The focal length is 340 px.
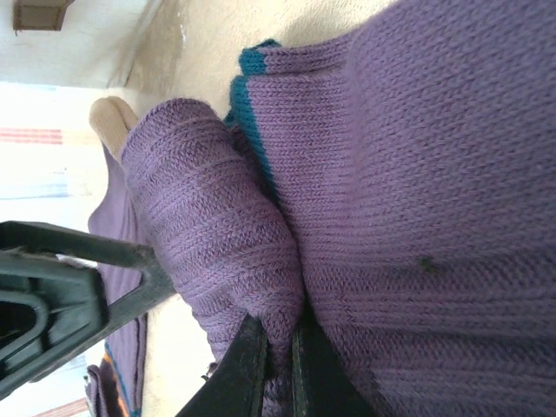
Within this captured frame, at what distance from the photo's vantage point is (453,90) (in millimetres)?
62

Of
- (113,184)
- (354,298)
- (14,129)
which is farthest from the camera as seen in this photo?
(14,129)

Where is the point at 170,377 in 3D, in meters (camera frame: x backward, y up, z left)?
(-0.222, -0.112, 0.069)

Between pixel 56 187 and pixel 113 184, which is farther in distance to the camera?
pixel 56 187

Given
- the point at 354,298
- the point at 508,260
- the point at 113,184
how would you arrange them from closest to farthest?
the point at 508,260 < the point at 354,298 < the point at 113,184

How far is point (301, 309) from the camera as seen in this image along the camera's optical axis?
8.4cm

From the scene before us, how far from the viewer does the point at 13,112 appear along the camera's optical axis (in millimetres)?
631

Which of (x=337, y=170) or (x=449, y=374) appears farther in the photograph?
(x=337, y=170)

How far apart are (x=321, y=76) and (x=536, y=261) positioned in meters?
0.060

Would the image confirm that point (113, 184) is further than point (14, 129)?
No

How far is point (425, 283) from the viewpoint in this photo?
72 millimetres

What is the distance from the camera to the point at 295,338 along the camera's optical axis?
7.7 cm

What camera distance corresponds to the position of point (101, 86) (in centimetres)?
25.3

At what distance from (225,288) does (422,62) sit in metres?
0.066

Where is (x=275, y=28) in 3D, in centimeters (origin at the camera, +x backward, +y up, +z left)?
(-10.7, 5.6, 0.0)

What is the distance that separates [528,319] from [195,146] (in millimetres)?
78

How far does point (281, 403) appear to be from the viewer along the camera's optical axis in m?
0.079

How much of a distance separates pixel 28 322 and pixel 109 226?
20.1cm

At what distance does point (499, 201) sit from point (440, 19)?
3.4 centimetres

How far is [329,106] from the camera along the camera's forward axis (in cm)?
8.5

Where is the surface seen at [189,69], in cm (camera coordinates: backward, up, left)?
(-16.0, 6.4, 4.0)

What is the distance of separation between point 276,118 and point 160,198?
3.7 centimetres

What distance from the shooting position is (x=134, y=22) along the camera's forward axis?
20.1cm
